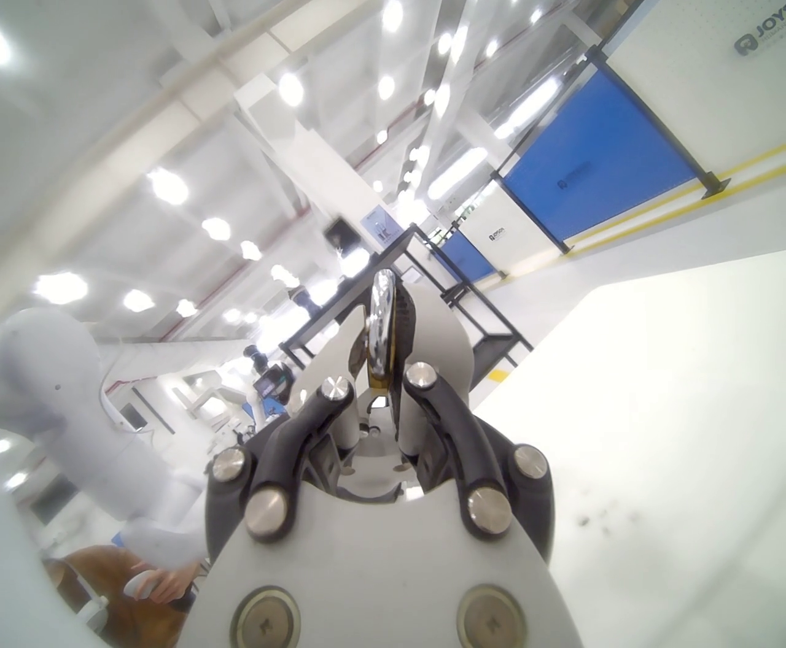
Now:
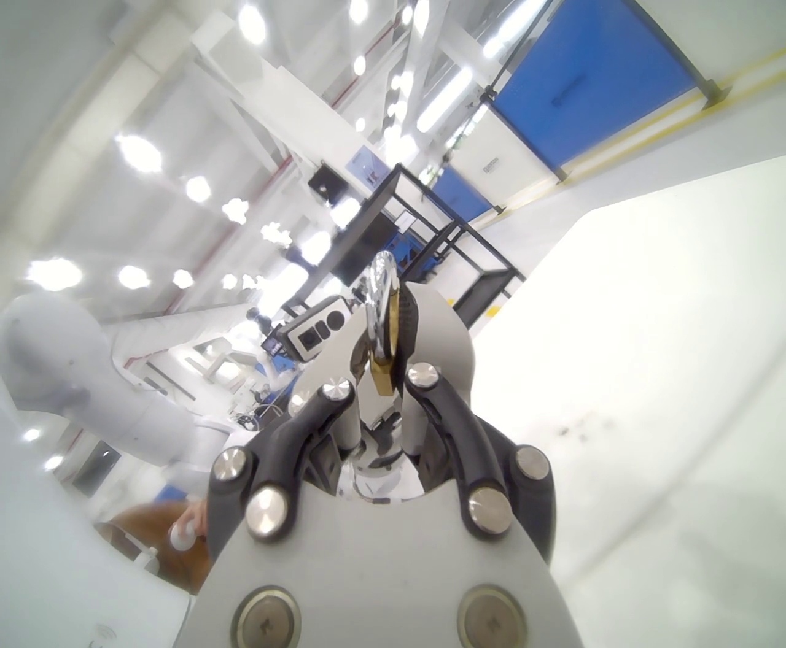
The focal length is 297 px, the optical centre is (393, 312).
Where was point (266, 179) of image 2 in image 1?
[283, 224]
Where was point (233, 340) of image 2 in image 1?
[225, 374]
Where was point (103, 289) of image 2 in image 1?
[106, 310]
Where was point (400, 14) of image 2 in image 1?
[423, 96]
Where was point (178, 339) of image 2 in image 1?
[170, 367]
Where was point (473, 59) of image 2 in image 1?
[485, 141]
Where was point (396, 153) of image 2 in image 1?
[407, 215]
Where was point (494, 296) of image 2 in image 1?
[497, 359]
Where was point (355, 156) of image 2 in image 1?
[370, 213]
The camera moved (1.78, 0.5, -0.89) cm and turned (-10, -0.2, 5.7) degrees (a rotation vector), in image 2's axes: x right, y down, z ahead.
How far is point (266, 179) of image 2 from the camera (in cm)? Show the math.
In image 1: (283, 224)
Lens distortion: small
With the camera's turn undone = (283, 224) rotated by (10, 0.2, -5.7) degrees = (265, 177)
Parallax in y = 177 - 179 = -2 px, too small to triangulate
Estimated depth ≈ 423.6 cm
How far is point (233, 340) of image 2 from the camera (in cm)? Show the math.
In image 1: (225, 374)
Lens distortion: small
With the camera's turn undone = (225, 374) rotated by (10, 0.2, -5.7) degrees = (235, 337)
Parallax in y = 337 - 340 = -3 px, too small to triangulate
Estimated depth ≈ 523.4 cm
